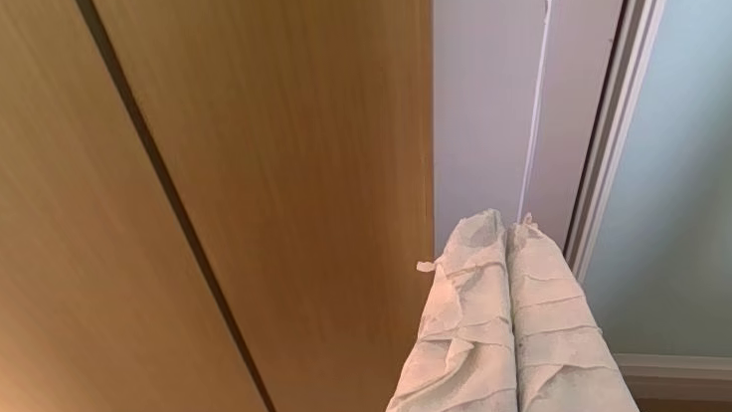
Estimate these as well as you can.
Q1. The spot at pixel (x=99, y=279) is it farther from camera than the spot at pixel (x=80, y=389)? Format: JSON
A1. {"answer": false}

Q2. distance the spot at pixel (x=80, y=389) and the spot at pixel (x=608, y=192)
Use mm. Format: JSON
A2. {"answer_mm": 504}

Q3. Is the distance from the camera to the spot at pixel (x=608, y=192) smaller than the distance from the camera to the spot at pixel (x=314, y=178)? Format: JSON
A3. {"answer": false}

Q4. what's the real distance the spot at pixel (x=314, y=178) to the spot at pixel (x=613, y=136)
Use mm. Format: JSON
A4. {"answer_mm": 260}

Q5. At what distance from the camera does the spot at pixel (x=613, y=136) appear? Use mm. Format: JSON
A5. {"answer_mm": 499}

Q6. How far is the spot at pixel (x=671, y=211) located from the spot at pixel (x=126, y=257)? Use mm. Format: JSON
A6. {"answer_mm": 450}

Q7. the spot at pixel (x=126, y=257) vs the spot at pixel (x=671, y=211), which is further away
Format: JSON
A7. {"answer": "spot at pixel (x=671, y=211)"}

